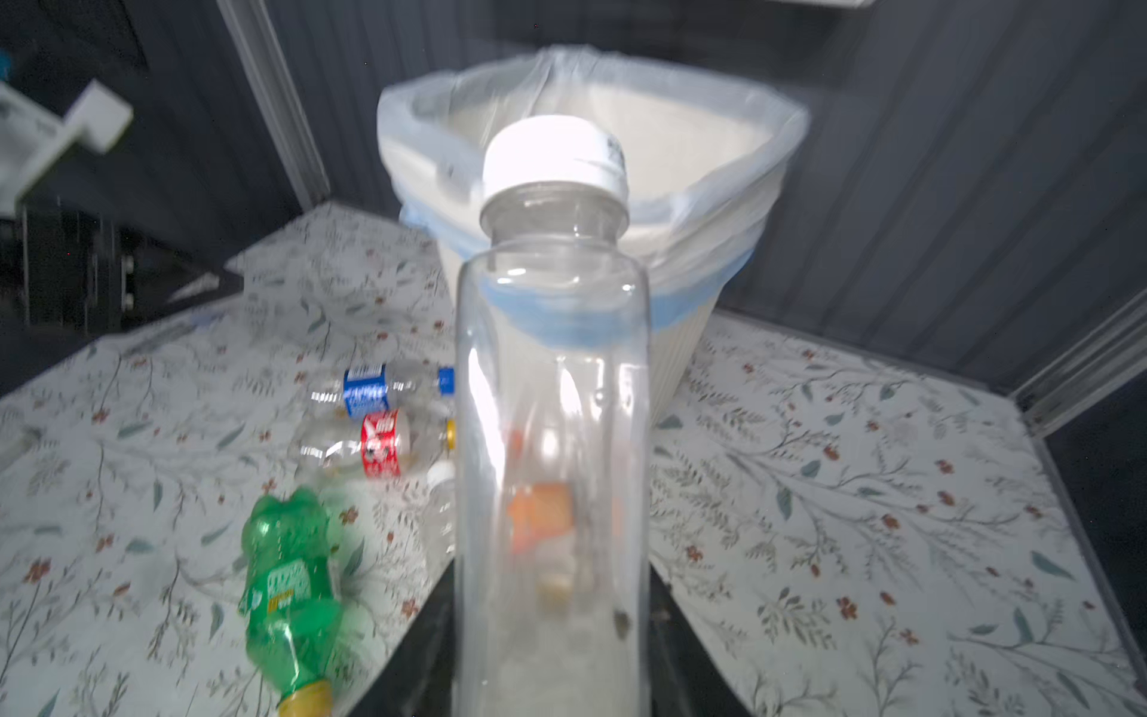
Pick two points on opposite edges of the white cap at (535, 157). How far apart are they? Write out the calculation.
Physical size: about 2.9 cm
Opposite edges: (485, 156), (623, 159)
Size in the image = sqrt((623 - 485)^2 + (159 - 156)^2) = 138 px
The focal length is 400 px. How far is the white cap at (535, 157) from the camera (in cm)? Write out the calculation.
Distance from the camera = focal length * physical size / size in the image = 400 * 2.9 / 138 = 8.4 cm
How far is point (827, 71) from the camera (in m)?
0.410
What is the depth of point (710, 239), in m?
0.209
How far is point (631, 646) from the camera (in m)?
0.073
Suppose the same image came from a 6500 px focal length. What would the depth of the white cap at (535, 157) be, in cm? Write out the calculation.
Distance from the camera = focal length * physical size / size in the image = 6500 * 2.9 / 138 = 136.6 cm
